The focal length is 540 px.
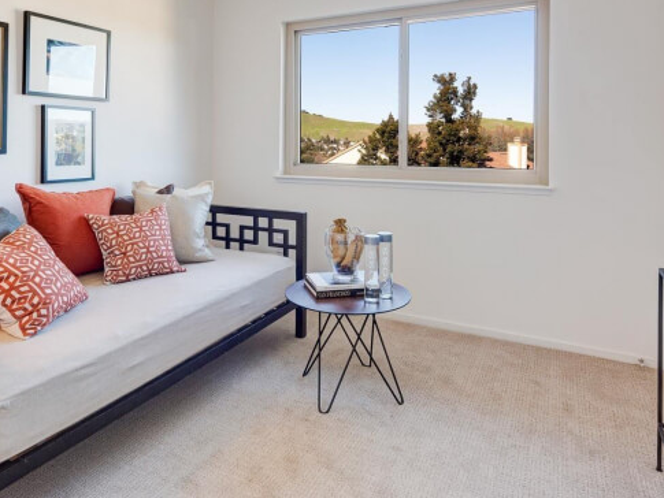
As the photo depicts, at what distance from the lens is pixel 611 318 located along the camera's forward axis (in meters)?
3.25

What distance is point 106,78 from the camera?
3.28 meters

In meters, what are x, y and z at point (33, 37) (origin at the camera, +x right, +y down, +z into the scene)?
(-1.59, -1.12, 2.78)

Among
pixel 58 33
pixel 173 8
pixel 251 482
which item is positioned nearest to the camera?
pixel 251 482

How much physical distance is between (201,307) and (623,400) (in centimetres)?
203

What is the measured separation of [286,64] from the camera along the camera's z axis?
4.16m

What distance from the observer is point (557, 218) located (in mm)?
3321

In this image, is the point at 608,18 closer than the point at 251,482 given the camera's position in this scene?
No

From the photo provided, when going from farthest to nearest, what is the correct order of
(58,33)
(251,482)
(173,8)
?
(173,8), (58,33), (251,482)

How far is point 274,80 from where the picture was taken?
411 cm

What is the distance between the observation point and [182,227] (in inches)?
119

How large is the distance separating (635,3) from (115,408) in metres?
3.20

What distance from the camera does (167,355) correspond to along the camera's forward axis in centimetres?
216

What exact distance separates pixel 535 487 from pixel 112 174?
2908mm

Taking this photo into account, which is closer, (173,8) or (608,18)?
(608,18)

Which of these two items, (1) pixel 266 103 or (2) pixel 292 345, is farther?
(1) pixel 266 103

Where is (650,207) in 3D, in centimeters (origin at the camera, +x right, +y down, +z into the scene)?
(170, -22, 309)

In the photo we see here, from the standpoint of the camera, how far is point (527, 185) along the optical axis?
3.44 metres

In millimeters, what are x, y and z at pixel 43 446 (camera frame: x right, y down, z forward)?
(-878, 602, 1570)

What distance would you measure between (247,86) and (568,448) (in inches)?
128

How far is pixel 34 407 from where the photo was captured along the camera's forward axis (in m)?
1.52

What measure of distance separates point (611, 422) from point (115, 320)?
2136 mm

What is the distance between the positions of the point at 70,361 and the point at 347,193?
255 centimetres
